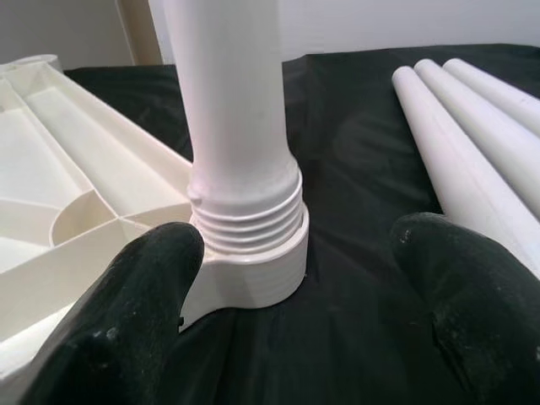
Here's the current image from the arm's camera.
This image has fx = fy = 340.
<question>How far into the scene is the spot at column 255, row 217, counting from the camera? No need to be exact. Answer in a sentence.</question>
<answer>In this image, the depth of the spot at column 255, row 217 is roughly 13 cm.</answer>
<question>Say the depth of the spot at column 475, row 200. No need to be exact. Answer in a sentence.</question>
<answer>The spot at column 475, row 200 has a depth from the camera of 17 cm.</answer>
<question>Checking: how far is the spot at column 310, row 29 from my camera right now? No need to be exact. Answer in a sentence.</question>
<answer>The spot at column 310, row 29 appears at a camera distance of 46 cm.</answer>
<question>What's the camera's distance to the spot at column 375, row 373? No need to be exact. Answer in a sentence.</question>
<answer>The z-distance from the camera to the spot at column 375, row 373 is 13 cm.</answer>
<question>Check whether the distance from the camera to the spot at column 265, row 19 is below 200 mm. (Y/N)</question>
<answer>Y</answer>
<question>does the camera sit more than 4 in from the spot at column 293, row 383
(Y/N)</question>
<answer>Y</answer>
